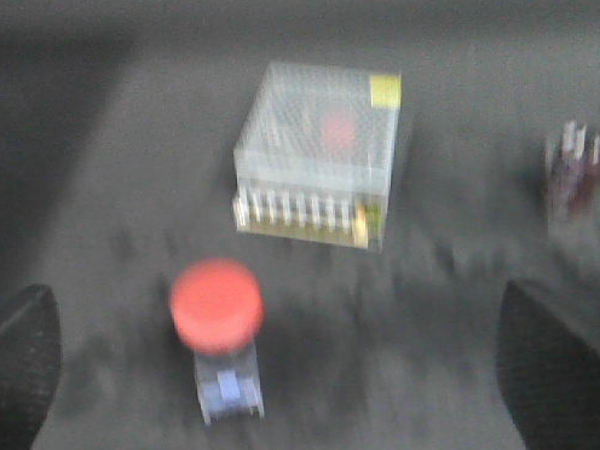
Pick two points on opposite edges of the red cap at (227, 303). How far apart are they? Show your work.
True size ≈ 3.8 cm
Edge pixels: (173, 317), (259, 296)
Size in the image = sqrt((259 - 173)^2 + (317 - 296)^2) = 89 px
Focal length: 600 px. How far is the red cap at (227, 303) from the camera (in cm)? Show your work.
Distance = focal length * true size / size in the image = 600 * 3.8 / 89 = 25.6 cm
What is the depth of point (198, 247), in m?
0.387
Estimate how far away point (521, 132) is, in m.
0.463
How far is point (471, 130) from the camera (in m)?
0.467
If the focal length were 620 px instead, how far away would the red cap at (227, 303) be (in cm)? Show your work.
Distance = focal length * true size / size in the image = 620 * 3.8 / 89 = 26.5 cm
